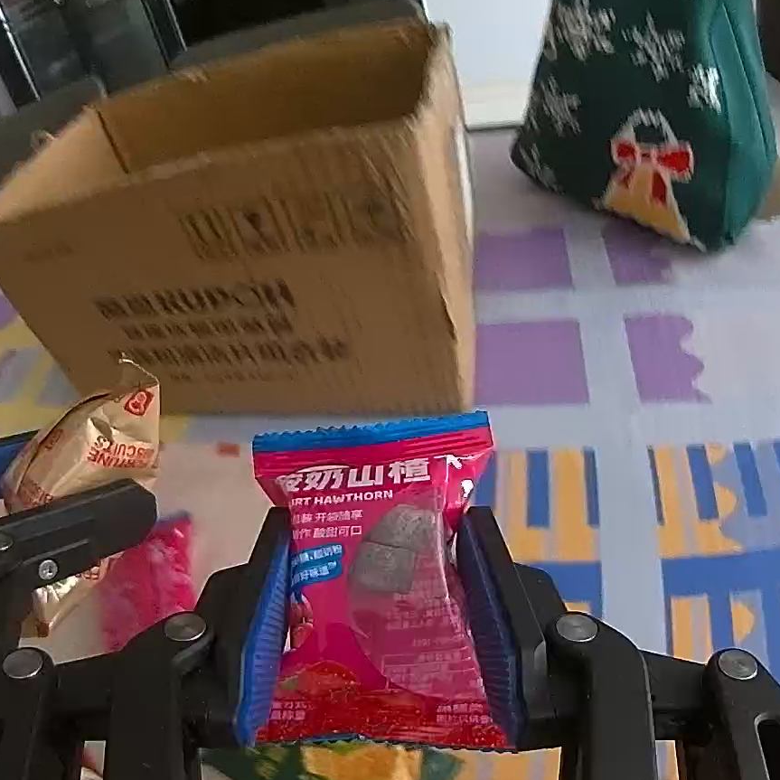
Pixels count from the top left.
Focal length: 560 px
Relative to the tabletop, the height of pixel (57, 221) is 14.3 cm.
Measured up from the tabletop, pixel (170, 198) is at 14.0 cm.
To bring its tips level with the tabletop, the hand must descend 9.9 cm.
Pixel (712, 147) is 7.9 cm above the tabletop.
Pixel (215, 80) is 14.6 cm above the tabletop.
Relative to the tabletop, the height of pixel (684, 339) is 0.0 cm.
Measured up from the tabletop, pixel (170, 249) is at 11.8 cm.
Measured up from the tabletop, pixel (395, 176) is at 13.5 cm.
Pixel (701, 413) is 0.0 cm above the tabletop.
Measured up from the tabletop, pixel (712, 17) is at 15.0 cm.
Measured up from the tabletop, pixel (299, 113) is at 11.2 cm.
